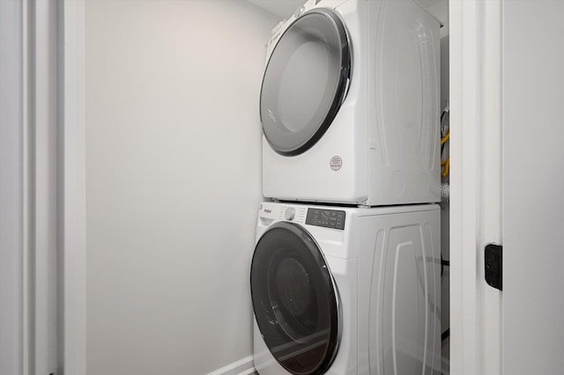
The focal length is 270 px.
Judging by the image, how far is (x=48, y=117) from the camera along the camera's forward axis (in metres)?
0.44

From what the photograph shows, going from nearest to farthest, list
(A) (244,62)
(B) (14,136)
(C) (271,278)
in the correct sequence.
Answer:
(B) (14,136) < (C) (271,278) < (A) (244,62)

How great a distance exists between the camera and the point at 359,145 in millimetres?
1119

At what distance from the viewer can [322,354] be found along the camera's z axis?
3.68 feet

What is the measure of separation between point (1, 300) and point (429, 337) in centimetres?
167

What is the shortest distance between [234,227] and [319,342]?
2.68 feet

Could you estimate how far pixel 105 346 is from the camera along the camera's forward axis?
1271mm

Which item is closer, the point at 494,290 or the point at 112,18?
the point at 494,290

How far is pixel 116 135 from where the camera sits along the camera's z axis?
4.27ft

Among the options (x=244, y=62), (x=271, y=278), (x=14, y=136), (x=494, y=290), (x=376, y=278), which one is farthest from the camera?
(x=244, y=62)

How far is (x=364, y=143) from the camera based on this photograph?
1138 millimetres

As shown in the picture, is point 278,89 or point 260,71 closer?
point 278,89

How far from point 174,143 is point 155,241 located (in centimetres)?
53

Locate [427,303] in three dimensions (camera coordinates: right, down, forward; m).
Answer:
(0.75, 0.59, 1.39)

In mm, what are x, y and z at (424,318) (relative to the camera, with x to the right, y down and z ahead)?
(718, 660, 1363)

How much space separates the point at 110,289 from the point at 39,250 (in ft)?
3.38

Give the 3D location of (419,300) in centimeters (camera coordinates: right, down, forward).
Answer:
(68, 56, 133)

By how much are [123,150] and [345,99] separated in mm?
1077

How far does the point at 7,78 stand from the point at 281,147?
1105 millimetres

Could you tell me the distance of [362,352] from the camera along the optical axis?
109 cm

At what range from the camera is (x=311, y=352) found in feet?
3.89

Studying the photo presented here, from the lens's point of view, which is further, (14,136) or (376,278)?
(376,278)

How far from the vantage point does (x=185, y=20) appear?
1484 millimetres
